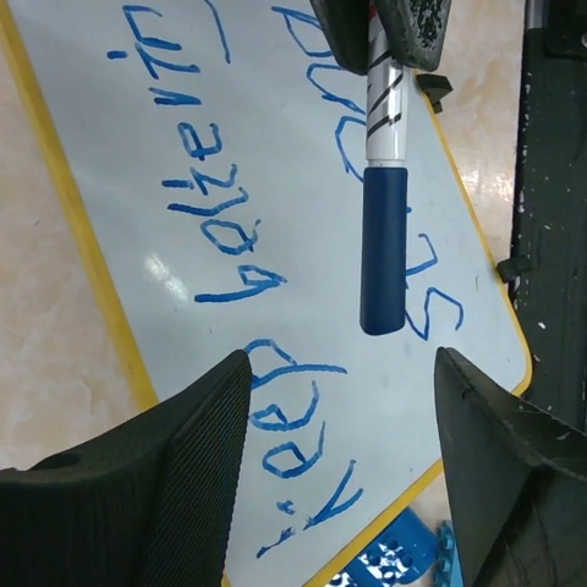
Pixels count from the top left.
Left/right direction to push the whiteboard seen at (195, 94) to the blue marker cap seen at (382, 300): right.
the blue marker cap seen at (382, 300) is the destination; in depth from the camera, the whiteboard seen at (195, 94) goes closer
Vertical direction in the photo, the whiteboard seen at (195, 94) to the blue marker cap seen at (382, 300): down.
